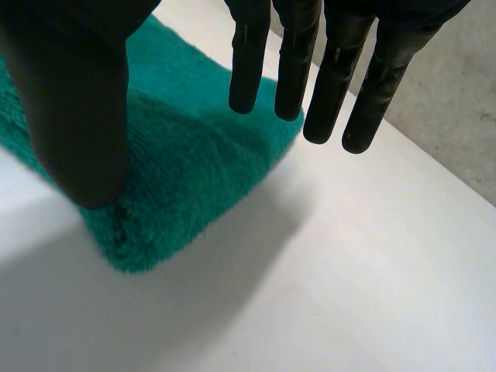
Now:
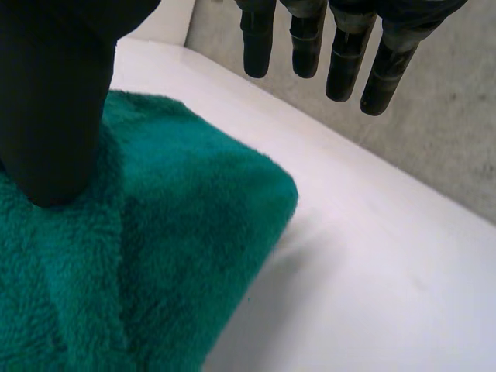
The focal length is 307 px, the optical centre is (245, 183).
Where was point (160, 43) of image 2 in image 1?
out of view
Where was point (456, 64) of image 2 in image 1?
out of view
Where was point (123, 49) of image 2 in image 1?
out of view
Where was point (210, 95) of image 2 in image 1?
out of view
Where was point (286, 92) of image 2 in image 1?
out of view
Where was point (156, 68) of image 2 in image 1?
out of view
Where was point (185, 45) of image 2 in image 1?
out of view
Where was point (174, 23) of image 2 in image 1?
out of view
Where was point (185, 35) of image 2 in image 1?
out of view
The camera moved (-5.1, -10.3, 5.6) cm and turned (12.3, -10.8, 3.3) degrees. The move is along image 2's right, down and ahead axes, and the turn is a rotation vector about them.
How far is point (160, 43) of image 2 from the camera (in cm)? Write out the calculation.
In image 1: out of view, so can't triangulate
Depth ≈ 79.2 cm
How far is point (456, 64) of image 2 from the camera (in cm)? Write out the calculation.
In image 1: out of view, so can't triangulate
Depth ≈ 50.7 cm
